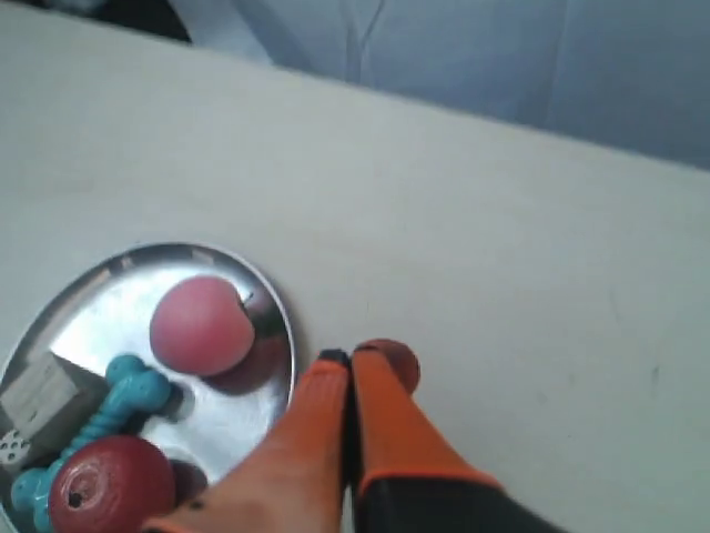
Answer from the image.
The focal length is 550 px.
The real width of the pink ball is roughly 75mm.
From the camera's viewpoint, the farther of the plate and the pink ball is the plate.
